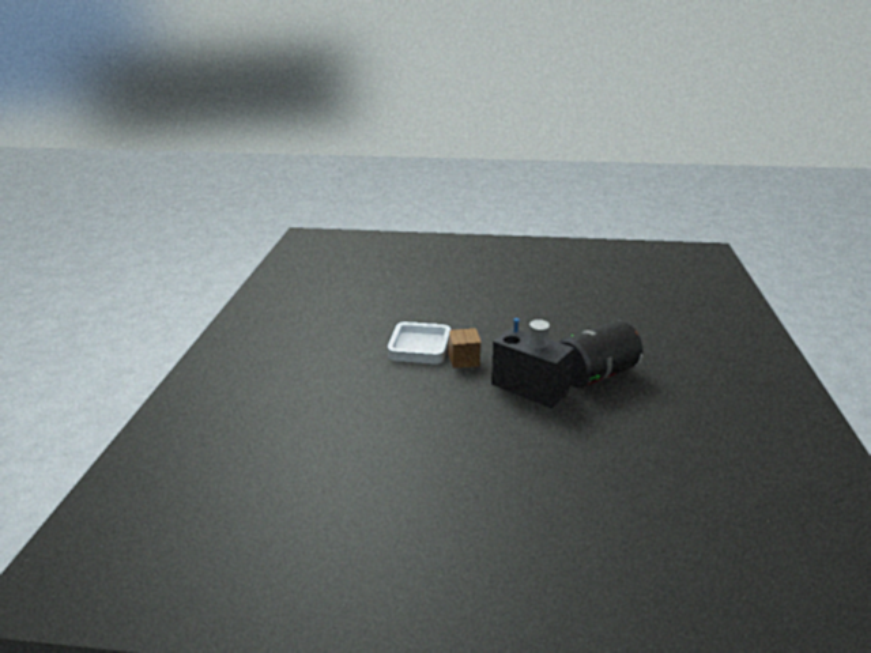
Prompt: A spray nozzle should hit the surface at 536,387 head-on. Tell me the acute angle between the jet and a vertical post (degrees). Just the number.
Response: 90

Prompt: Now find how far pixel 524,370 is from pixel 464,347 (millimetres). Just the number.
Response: 113

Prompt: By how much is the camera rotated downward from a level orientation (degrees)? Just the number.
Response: 29

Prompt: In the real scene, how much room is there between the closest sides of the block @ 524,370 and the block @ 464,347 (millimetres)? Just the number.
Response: 41

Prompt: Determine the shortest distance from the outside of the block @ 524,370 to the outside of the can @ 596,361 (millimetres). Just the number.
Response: 9

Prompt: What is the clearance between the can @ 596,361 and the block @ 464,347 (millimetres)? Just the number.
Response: 110

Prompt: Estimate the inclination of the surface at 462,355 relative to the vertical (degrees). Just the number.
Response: 0

